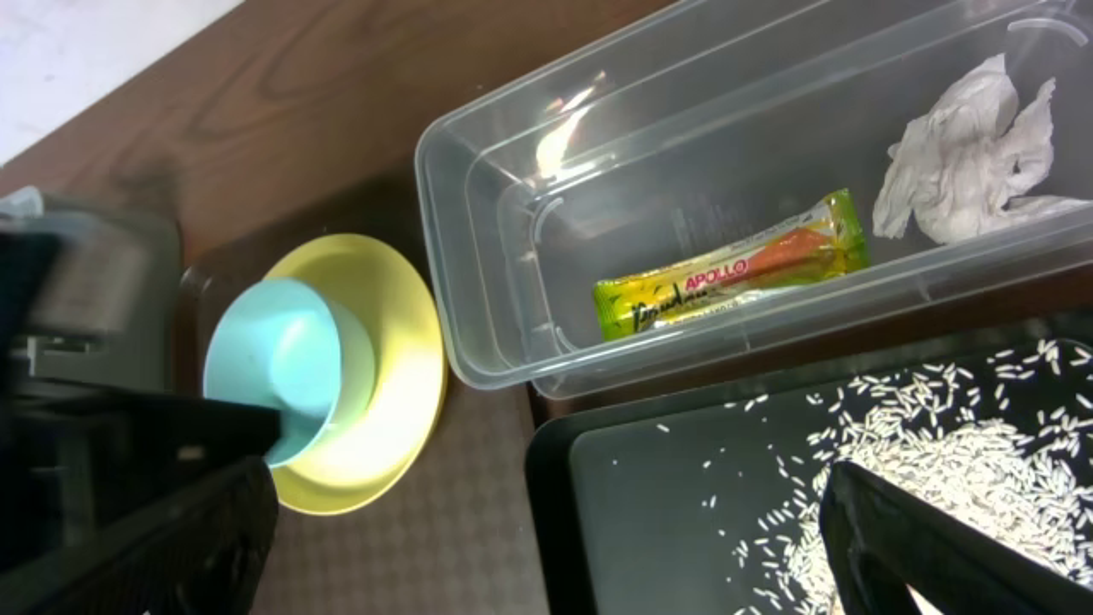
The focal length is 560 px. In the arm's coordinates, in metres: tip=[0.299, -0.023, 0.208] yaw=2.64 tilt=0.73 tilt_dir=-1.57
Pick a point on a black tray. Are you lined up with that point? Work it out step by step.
Black tray: pixel (639, 557)
Where the gripper would land, going straight down: (703, 446)
Error right in the image ~ -0.035 m
Error up in the image ~ -0.058 m
Image right, in the arm's axes = (cos(yaw), sin(yaw)) = (cos(2.64), sin(2.64)) = (-0.877, 0.481)
Image up, in the arm's axes = (-sin(yaw), cos(yaw)) = (-0.481, -0.877)
Move = error right * image right + error up * image up = -0.035 * (-0.877, 0.481) + (-0.058) * (-0.481, -0.877) = (0.059, 0.034) m
Target = tip + move = (0.299, -0.023) + (0.059, 0.034) = (0.358, 0.011) m
Length of the move = sqrt(0.059**2 + 0.034**2) = 0.068 m
Lined up (within 0.02 m)? 0.068 >= 0.02, so no
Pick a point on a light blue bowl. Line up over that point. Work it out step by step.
Light blue bowl: pixel (291, 359)
Where the gripper would land, going straight down: (703, 446)
Error right in the image ~ -0.278 m
Error up in the image ~ 0.052 m
Image right, in the arm's axes = (cos(yaw), sin(yaw)) = (cos(2.64), sin(2.64)) = (-0.877, 0.481)
Image up, in the arm's axes = (-sin(yaw), cos(yaw)) = (-0.481, -0.877)
Move = error right * image right + error up * image up = -0.278 * (-0.877, 0.481) + 0.052 * (-0.481, -0.877) = (0.219, -0.179) m
Target = tip + move = (0.299, -0.023) + (0.219, -0.179) = (0.518, -0.202) m
Length of the move = sqrt(0.219**2 + (-0.179)**2) = 0.283 m
Lined up to begin with (within 0.02 m)? 0.283 >= 0.02, so no
